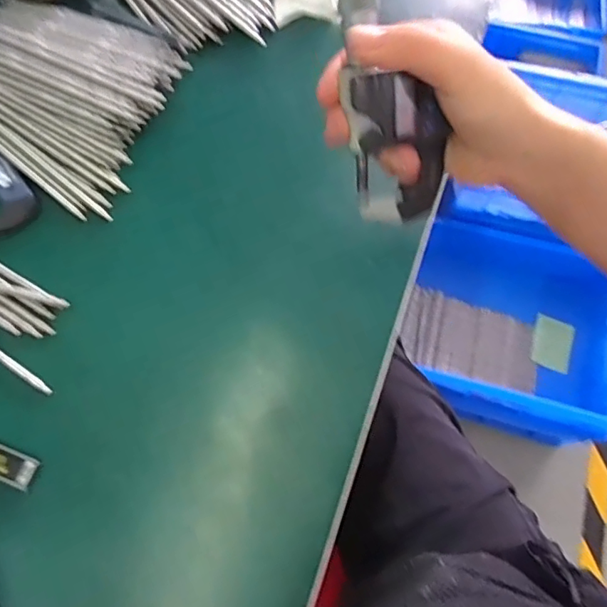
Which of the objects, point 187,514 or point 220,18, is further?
point 220,18

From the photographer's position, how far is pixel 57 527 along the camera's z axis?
29.5cm

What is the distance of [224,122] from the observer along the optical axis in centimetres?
39.4

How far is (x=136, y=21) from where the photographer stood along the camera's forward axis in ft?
1.368

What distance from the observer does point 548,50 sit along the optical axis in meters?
1.203

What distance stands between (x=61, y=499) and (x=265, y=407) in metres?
0.138

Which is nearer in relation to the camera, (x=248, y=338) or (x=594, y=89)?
(x=248, y=338)

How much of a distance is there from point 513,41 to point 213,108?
107.9 cm

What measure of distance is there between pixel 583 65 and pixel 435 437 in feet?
3.615

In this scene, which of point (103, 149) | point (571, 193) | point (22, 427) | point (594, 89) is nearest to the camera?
point (571, 193)

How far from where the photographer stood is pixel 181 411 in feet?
1.162

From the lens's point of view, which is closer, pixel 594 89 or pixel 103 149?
pixel 103 149

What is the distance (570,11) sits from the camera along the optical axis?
4.297ft

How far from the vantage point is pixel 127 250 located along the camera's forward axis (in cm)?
36.0

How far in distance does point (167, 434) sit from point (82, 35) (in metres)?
0.309

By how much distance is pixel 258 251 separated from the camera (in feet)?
1.268

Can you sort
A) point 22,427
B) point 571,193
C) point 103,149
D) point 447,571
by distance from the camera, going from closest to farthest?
point 571,193 < point 22,427 < point 103,149 < point 447,571

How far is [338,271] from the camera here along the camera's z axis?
1.273ft

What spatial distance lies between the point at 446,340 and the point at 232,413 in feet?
2.097

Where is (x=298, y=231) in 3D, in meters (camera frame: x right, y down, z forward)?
(-0.004, -0.055, 0.388)

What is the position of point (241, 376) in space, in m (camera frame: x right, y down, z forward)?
(-0.045, 0.051, 0.377)

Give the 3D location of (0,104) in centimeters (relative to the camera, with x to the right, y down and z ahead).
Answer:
(-22.4, -14.7, 36.7)

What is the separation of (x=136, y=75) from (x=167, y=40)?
0.201 ft
